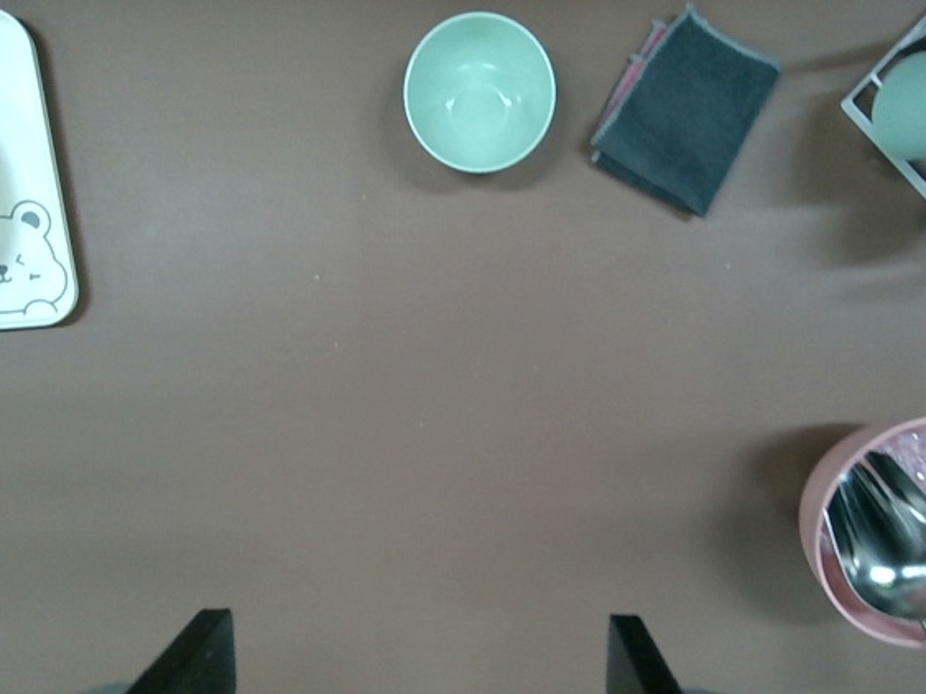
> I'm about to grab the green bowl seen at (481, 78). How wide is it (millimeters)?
125 mm
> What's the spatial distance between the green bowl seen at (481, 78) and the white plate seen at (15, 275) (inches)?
17.9 in
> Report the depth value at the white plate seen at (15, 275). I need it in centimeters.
57.7 cm
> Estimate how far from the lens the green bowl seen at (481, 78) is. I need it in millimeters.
542 mm
